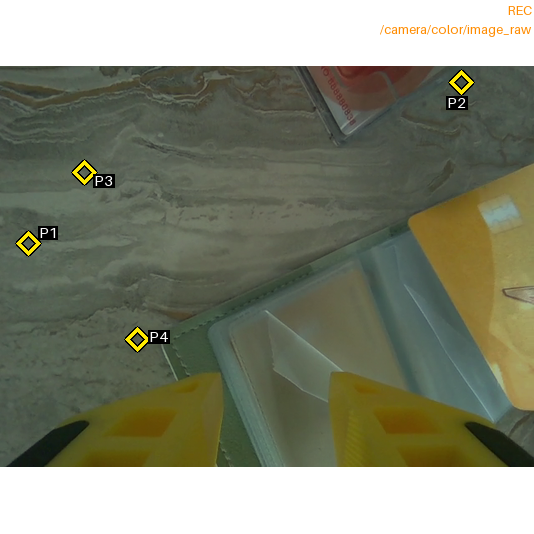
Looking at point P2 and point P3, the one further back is point P2.
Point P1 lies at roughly 4 inches from the camera.
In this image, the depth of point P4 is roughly 4 inches.
